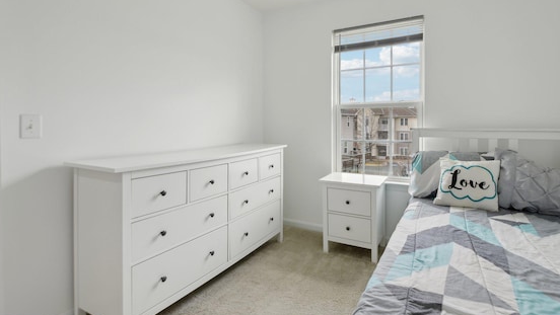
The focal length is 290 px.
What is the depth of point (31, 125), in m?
1.50
